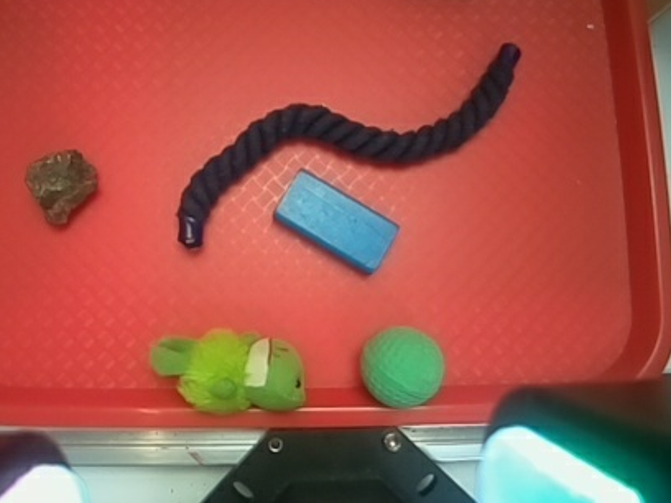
Input: Give your best guess for how wide the rock at column 60, row 186 is. A rough figure will do. Don't use digits.
Output: Three centimetres
Input: Estimate depth: the rock at column 60, row 186. A rough figure will do. Don't use digits.
Output: Twenty-seven centimetres
